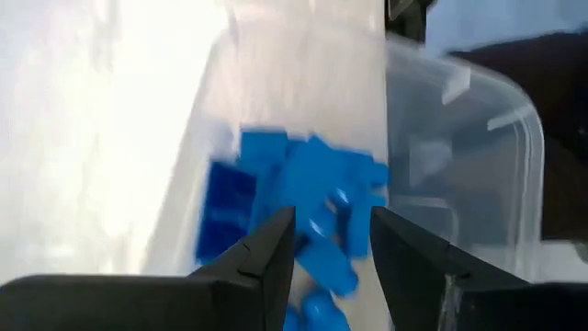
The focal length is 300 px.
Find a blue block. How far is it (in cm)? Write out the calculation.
Location: (322, 257)
Endpoints: (315, 281), (344, 255)
Size in the image = sqrt((344 - 315)^2 + (281 - 255)^2) = 39 px
Real size: about 3.1 cm
Distance = focal length * real size / size in the image = 300 * 3.1 / 39 = 23.8 cm
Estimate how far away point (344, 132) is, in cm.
29.9
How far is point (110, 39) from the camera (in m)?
0.265
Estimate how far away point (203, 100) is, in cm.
27.5
